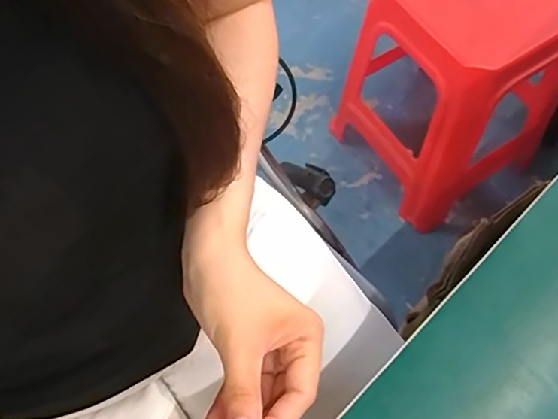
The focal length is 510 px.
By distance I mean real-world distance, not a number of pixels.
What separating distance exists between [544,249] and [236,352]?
20.0cm

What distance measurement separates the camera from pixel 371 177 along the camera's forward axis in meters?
1.18

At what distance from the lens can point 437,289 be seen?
2.174 feet

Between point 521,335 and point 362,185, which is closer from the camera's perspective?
point 521,335

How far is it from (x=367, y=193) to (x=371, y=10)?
1.389ft

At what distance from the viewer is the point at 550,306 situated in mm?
295

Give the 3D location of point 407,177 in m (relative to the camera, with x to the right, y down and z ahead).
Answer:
(0.260, -0.063, 1.008)

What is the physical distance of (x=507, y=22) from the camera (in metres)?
0.77

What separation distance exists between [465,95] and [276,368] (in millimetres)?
622

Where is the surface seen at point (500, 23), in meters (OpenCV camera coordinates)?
(0.345, -0.287, 0.774)

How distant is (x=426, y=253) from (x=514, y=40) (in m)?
0.49

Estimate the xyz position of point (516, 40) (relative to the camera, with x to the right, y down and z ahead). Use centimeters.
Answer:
(35.9, -25.4, 75.2)

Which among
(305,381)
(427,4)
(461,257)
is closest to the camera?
(305,381)

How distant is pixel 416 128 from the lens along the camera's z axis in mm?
1261

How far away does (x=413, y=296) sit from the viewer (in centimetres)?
104.7

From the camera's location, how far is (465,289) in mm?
304

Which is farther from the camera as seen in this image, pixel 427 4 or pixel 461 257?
pixel 427 4

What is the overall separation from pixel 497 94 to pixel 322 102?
56.5cm

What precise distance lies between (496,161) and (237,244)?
922mm

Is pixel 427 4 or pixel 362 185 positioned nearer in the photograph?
pixel 427 4

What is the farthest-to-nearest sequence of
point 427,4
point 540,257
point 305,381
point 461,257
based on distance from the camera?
point 427,4 → point 461,257 → point 540,257 → point 305,381

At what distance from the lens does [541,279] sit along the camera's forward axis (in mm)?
302

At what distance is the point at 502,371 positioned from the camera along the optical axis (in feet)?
0.93
